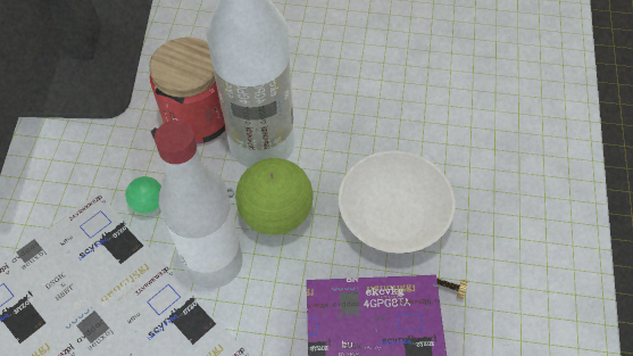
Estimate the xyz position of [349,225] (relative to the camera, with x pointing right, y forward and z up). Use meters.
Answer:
(0.033, 0.728, -0.048)

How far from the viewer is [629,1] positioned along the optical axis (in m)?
1.79

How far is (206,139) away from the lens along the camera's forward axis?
81.4 cm

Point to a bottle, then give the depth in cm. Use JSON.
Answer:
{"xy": [197, 209], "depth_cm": 60.6}

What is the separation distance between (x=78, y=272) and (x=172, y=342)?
128 millimetres

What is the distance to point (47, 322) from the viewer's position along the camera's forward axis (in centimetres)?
71.8

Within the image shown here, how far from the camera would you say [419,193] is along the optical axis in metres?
0.78

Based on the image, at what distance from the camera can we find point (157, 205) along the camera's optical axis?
76.1 cm

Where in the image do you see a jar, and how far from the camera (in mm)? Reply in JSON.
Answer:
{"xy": [188, 87], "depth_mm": 738}

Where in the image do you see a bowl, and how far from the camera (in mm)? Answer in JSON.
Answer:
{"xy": [397, 201], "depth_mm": 778}

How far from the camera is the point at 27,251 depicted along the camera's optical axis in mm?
758

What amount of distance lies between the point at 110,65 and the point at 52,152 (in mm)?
130

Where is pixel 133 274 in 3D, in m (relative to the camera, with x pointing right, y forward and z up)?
(-0.187, 0.743, -0.099)

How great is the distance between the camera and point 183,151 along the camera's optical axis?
0.55 m

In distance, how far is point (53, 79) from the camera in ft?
2.83
